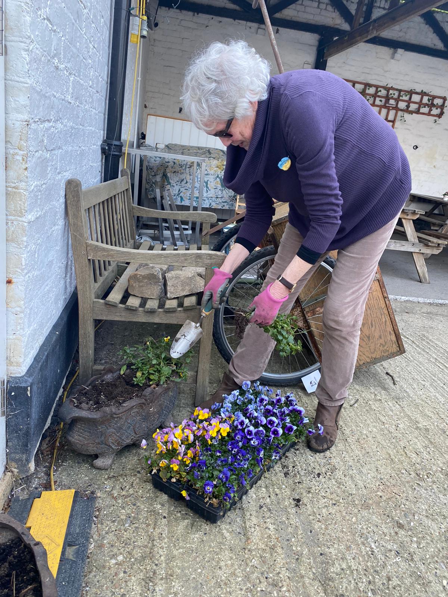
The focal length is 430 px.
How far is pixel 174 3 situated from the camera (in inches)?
270

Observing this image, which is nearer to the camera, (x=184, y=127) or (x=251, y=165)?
(x=251, y=165)

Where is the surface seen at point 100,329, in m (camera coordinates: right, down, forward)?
(-0.89, 0.22, 3.10)

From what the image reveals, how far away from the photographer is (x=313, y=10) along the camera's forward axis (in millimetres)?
7469

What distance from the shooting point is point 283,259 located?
2.18 metres

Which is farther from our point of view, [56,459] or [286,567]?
[56,459]

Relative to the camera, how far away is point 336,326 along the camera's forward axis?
1966mm

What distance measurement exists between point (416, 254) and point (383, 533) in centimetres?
427

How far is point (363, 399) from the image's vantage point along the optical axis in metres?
2.65

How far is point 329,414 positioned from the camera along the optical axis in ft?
7.10

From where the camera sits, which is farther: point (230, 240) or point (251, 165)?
point (230, 240)

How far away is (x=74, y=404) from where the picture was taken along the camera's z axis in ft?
5.92

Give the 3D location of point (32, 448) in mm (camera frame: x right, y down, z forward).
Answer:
(-744, 583, 1666)

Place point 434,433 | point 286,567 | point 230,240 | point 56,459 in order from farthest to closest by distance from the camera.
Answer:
point 230,240
point 434,433
point 56,459
point 286,567

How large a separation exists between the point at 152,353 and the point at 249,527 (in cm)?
87

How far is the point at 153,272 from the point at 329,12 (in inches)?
295

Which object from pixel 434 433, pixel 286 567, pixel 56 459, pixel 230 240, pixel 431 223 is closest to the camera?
pixel 286 567

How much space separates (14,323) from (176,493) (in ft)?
2.91

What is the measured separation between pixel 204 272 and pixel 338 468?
51.0 inches

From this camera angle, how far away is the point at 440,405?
2.67 meters

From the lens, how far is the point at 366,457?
2131mm

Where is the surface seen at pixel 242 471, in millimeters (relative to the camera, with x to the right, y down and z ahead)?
(71, 681, 1692)

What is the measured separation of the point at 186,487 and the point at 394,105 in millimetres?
8473
